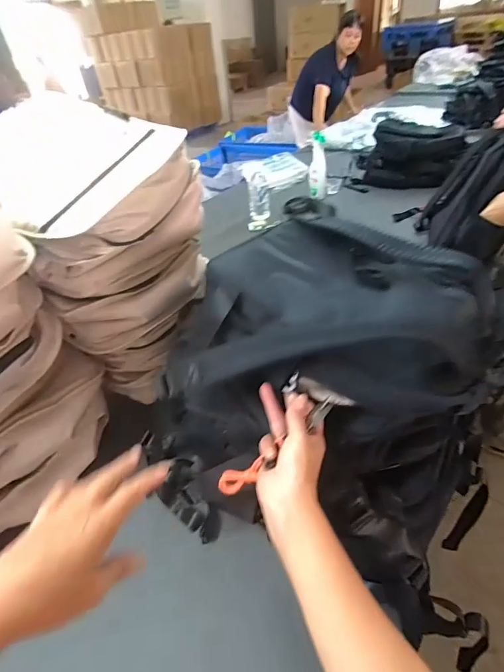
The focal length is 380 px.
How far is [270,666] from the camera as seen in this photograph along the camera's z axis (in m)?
0.58

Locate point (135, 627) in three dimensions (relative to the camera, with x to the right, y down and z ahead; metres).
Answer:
(-0.171, 0.428, 0.564)

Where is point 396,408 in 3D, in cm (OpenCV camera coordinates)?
(16.5, 8.3, 43.8)

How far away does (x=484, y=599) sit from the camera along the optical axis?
1.18 m

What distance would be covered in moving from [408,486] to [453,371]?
0.16m

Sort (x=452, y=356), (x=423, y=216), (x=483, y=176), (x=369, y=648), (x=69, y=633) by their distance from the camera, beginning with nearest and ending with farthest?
(x=369, y=648), (x=452, y=356), (x=69, y=633), (x=483, y=176), (x=423, y=216)

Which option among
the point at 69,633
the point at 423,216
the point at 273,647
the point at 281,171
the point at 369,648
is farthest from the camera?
the point at 281,171

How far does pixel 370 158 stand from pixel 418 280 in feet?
5.02

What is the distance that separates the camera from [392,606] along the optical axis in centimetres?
49.5

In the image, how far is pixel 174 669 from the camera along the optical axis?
1.825 ft

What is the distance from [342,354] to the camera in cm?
43.0

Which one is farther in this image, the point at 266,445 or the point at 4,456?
the point at 4,456

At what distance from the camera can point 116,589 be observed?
578mm

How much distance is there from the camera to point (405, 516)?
1.520 ft

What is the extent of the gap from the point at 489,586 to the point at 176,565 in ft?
3.64

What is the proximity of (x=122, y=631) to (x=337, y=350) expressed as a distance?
0.51m

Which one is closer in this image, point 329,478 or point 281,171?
point 329,478

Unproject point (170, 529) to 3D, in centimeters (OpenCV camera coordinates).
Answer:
(-13.6, 32.5, 64.3)

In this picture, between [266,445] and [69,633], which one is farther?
[69,633]

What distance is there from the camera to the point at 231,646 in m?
0.59

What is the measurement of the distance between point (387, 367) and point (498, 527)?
122.4cm

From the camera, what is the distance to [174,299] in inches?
26.40

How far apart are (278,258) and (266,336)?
16.5cm
